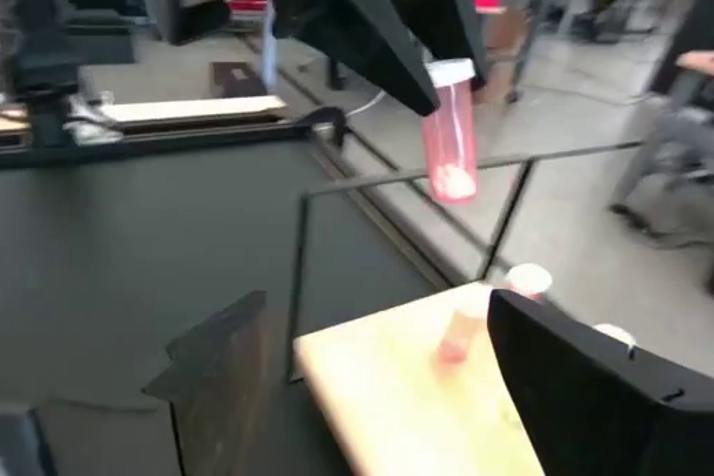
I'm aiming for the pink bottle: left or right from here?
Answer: Right.
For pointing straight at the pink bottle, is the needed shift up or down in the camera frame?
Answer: Up.
